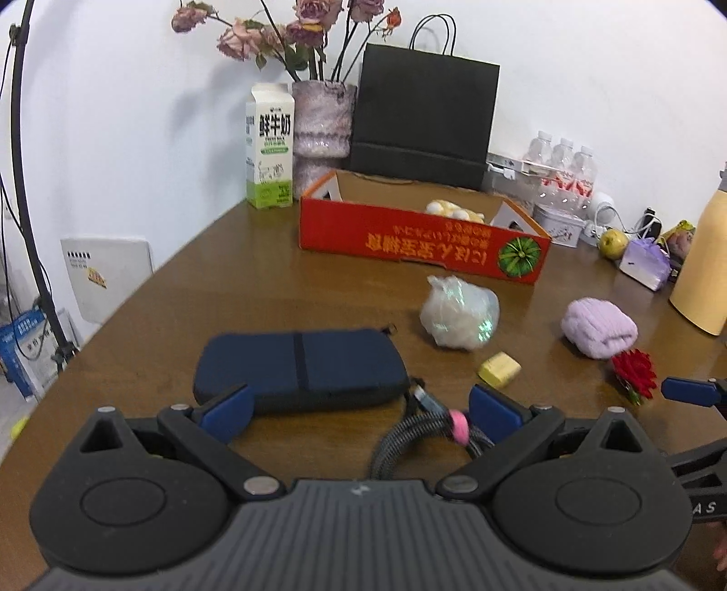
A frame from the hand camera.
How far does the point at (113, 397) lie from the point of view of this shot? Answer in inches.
7.6 in.
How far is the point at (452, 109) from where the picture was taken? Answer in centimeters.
52.6 cm.
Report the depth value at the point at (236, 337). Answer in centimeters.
22.8 cm.
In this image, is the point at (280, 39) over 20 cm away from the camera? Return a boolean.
True
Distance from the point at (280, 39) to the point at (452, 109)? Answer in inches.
13.4 in.
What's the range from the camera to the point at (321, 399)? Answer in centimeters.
20.0 cm.
